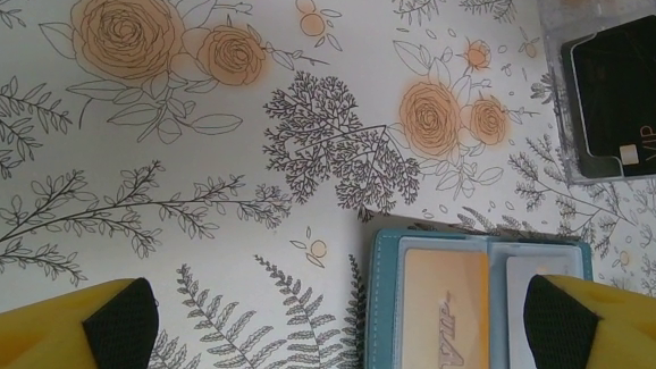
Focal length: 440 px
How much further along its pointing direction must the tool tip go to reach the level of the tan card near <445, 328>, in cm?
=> 7.2
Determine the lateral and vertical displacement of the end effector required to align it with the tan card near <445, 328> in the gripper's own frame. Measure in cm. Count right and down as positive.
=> 5.0, 9.3
